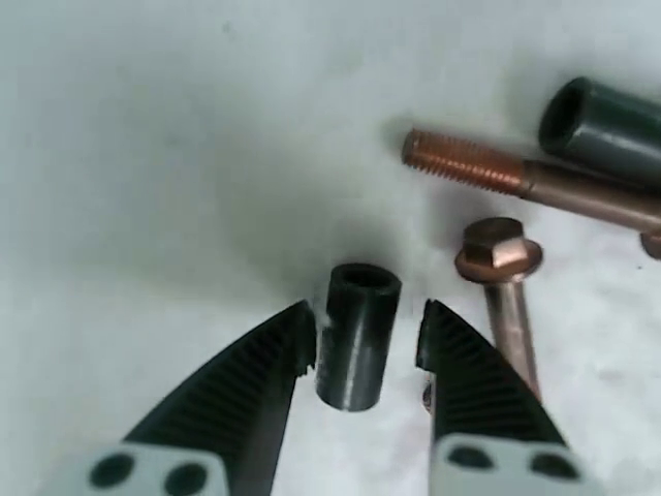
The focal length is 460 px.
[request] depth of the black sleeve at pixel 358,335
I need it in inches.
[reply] The black sleeve at pixel 358,335 sits about 4.5 in away.
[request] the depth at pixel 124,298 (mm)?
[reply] Pixel 124,298 sits about 124 mm away.
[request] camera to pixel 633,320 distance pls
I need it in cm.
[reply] It's 12.8 cm away.
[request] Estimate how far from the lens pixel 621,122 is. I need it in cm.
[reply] Around 10.0 cm.
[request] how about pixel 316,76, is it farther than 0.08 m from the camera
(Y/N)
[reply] Y
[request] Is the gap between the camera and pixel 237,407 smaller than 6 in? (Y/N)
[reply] Y
